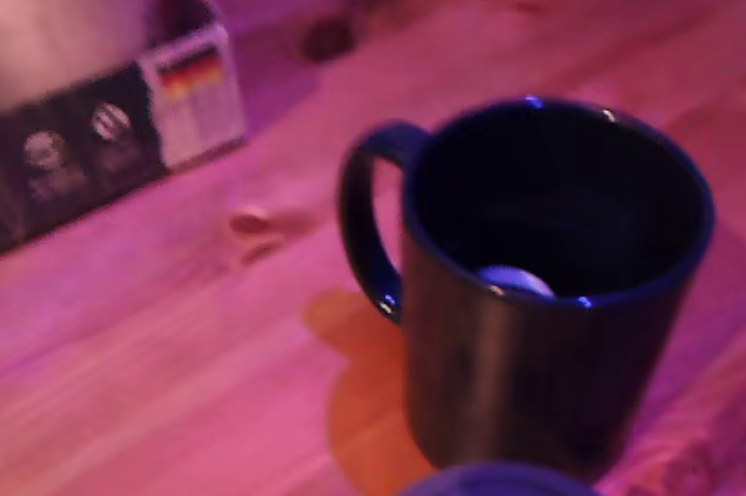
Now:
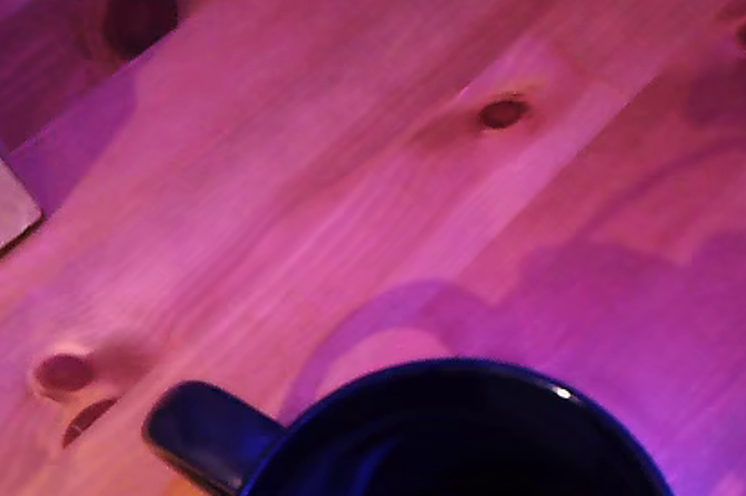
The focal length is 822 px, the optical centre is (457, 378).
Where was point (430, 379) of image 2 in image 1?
[540, 113]
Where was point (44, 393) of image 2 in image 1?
[231, 234]
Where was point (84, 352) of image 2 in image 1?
[263, 215]
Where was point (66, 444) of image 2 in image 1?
[244, 264]
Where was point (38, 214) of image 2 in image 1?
[243, 134]
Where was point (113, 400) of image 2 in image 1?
[280, 243]
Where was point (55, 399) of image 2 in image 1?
[238, 238]
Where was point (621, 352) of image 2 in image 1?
hidden
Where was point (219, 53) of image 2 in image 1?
[379, 68]
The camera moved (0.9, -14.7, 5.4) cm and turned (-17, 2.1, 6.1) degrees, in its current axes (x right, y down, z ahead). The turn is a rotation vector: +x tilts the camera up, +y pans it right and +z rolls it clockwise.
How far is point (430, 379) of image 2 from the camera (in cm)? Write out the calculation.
Match in image 1: (540, 113)
Lens distortion: small
Corrected for the turn = (540, 113) rotated by (17, -2.1, -6.1) degrees = (473, -201)
Shift in y = -201 - 379 = -580 px
Pixels from centre = -201 - 378 = -579 px
Depth = (focal length * move down - pixels from centre * move ahead) / shift = (822 * (-14.7) - (-579) * 5.4) / (-580) = (-12083.4 - (-3126.6)) / (-580) = -8956.8 / (-580) = 15.4 cm
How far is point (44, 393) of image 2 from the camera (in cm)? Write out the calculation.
Match in image 1: (231, 234)
Lens distortion: small
Corrected for the turn = (231, 234) rotated by (17, -2.1, -6.1) degrees = (144, -12)
Shift in y = -12 - 393 = -405 px
Pixels from centre = -12 - 378 = -390 px
Depth = (focal length * move down - pixels from centre * move ahead) / shift = (822 * (-14.7) - (-390) * 5.4) / (-405) = (-12083.4 - (-2106)) / (-405) = -9977.4 / (-405) = 24.6 cm
